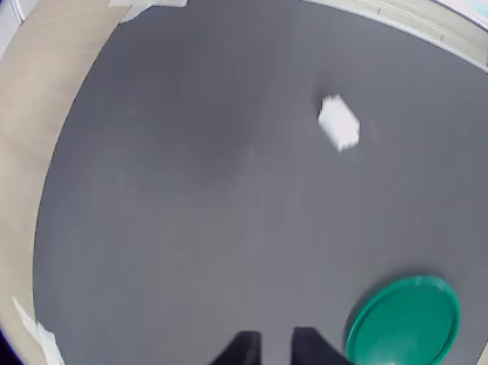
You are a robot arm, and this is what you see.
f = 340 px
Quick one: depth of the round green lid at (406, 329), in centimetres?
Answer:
The depth is 17.7 cm.
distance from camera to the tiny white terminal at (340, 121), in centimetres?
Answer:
Approximately 19.7 cm.
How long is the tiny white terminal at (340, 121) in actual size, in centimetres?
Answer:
Looks like 3.3 cm.
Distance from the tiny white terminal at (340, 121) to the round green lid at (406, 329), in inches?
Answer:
5.7 in
